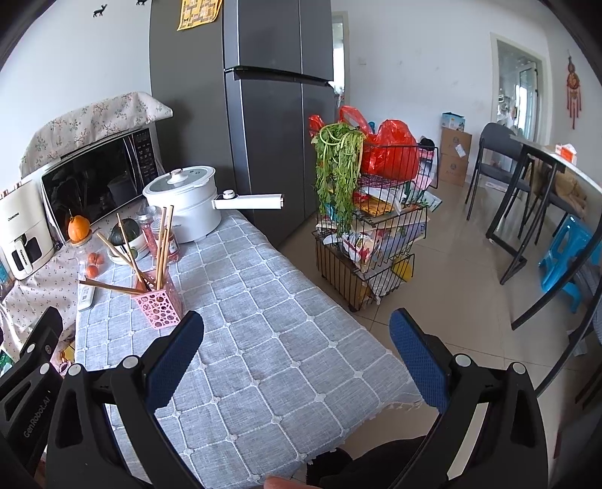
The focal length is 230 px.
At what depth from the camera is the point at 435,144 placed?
2091 millimetres

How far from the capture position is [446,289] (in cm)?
86.8

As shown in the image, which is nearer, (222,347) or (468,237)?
(222,347)

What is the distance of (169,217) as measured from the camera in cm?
37.2

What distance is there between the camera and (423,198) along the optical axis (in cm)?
59.5

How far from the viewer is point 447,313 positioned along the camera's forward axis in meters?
0.76

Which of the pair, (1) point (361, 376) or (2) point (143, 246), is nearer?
(1) point (361, 376)

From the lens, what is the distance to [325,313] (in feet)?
1.40

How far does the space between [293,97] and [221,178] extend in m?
0.47

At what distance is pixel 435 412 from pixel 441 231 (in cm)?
108.9

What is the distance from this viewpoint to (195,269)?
55.5cm

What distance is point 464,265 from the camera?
0.98 m

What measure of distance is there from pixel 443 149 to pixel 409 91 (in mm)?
768

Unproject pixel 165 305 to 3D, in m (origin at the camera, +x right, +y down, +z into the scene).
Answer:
(-0.249, 0.107, 0.380)

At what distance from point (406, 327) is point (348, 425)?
0.880 feet

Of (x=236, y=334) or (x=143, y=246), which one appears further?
(x=143, y=246)

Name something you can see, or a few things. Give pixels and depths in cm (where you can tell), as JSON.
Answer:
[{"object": "chopsticks", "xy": [161, 240], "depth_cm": 36.3}, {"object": "wire rack", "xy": [371, 233]}]

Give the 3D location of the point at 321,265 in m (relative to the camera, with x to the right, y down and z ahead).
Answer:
(0.095, 0.065, 0.902)
